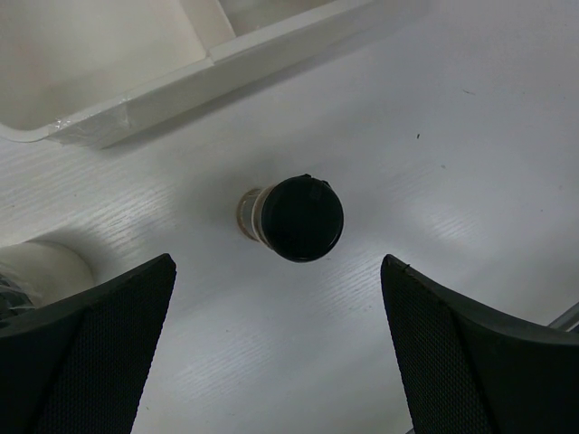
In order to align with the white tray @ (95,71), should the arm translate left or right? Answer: left
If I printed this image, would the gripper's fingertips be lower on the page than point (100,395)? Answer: no
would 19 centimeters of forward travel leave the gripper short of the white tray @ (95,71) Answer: no
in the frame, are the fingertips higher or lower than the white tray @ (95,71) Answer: lower
